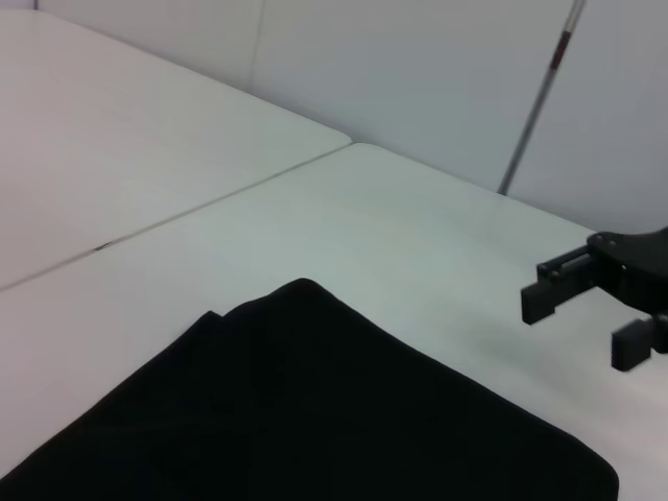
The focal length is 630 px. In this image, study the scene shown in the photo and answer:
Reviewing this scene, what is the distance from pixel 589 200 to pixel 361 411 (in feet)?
1.630

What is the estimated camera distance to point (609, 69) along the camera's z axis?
0.682 m

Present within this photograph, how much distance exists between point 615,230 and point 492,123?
18.8 centimetres

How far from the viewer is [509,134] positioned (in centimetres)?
75.0

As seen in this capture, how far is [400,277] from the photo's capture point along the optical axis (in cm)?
52.5

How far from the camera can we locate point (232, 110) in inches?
31.31

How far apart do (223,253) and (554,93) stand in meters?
0.440

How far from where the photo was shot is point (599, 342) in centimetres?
51.4

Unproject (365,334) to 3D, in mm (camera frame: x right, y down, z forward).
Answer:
(26, 53, 421)

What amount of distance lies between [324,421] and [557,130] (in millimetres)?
516

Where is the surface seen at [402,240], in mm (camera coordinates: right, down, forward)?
(70, -13, 591)

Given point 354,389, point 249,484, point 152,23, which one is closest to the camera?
point 249,484

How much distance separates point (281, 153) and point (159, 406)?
16.80 inches

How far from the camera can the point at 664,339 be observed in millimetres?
333

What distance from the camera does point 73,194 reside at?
50.6 centimetres

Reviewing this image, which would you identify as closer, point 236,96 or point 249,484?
point 249,484

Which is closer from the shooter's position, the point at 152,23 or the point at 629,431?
the point at 629,431

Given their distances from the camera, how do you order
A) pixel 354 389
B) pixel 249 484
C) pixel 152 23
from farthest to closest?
pixel 152 23
pixel 354 389
pixel 249 484

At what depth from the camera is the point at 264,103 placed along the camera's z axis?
33.46 inches

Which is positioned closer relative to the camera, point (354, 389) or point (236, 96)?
point (354, 389)

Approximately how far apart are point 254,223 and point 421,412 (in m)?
0.239

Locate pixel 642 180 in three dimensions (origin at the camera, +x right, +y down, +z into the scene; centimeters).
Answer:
(34.8, -8.2, 70.9)

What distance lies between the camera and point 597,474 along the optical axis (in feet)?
1.170
